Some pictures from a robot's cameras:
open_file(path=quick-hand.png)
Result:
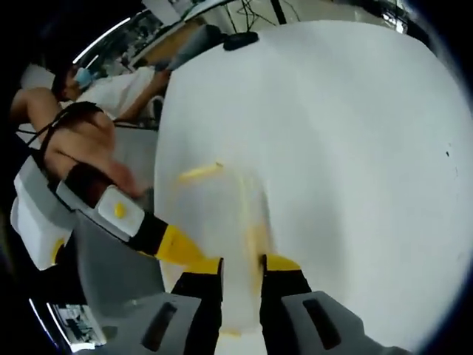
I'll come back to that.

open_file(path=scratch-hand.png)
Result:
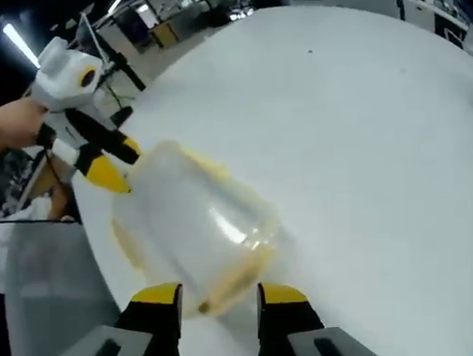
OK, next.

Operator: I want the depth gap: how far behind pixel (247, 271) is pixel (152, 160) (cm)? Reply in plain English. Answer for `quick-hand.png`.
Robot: Depth-wise, pixel (152, 160) exceeds pixel (247, 271) by 13.7 cm.
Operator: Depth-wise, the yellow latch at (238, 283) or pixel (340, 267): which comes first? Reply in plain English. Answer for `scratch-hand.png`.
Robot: Between the yellow latch at (238, 283) and pixel (340, 267), the one closer to the camera is pixel (340, 267).
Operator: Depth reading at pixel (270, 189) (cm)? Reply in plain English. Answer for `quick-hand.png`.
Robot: In camera coordinates, pixel (270, 189) has a depth of 20.0 cm.
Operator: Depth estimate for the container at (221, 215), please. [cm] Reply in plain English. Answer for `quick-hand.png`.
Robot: In camera coordinates, the container at (221, 215) has a depth of 22.0 cm.
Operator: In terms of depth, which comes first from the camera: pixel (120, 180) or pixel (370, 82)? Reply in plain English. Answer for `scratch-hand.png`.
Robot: Looking at pixel (120, 180) and pixel (370, 82), what sits nearer the lens is pixel (120, 180).
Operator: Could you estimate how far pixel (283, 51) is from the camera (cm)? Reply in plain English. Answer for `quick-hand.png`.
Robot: Along the camera's viewing axis, pixel (283, 51) is 24.8 cm out.
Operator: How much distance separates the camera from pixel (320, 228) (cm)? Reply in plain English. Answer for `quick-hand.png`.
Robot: The depth of pixel (320, 228) is 16.4 cm.
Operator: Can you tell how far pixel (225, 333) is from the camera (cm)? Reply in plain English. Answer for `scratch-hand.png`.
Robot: Along the camera's viewing axis, pixel (225, 333) is 15.4 cm out.
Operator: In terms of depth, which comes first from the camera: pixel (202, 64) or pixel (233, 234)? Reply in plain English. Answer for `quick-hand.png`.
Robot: Between pixel (202, 64) and pixel (233, 234), the one more in the foreground is pixel (233, 234).
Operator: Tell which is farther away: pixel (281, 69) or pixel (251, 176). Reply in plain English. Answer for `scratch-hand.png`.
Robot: As for pixel (281, 69) and pixel (251, 176), the farther away is pixel (281, 69).
